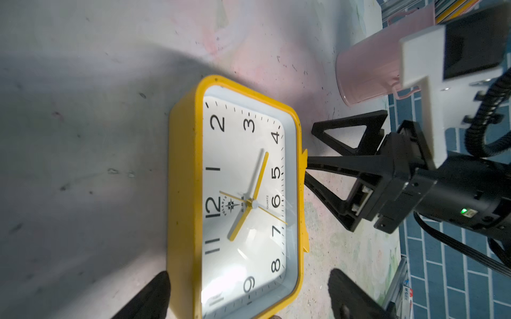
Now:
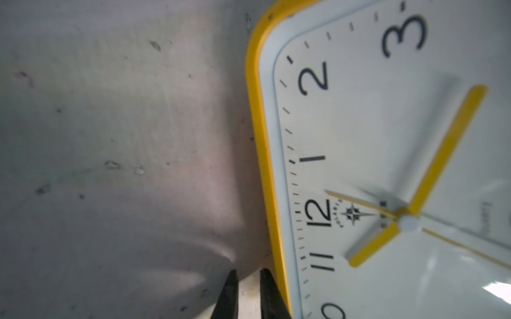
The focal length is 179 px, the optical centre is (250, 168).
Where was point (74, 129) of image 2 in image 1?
[87, 148]
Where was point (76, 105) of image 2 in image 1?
[90, 132]
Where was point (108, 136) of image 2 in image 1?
[110, 152]
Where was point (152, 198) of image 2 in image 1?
[140, 193]
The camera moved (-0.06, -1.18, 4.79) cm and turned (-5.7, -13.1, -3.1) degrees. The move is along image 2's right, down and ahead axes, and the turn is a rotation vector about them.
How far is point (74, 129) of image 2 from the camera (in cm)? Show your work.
Same point in image 1: (87, 148)
Lens distortion: small
With the camera's turn undone = (87, 148) rotated by (5.7, 13.1, 3.1) degrees = (149, 128)
Disparity in x = 149 - 74 = 75 px
Pixels from centre = 149 - 250 = -101 px
Depth = (focal length * move right - pixels from centre * move ahead) / disparity = (179 * (-0.06) - (-101) * 4.79) / 75 = (-10.74 - (-483.79)) / 75 = 473.05 / 75 = 6.3 cm
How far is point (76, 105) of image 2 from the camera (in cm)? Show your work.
Same point in image 1: (90, 132)
Lens distortion: small
With the camera's turn undone = (90, 132) rotated by (5.7, 13.1, 3.1) degrees = (151, 113)
Disparity in x = 151 - 76 = 75 px
Pixels from centre = 151 - 250 = -99 px
Depth = (focal length * move right - pixels from centre * move ahead) / disparity = (179 * (-0.06) - (-99) * 4.79) / 75 = (-10.74 - (-474.21)) / 75 = 463.47 / 75 = 6.2 cm
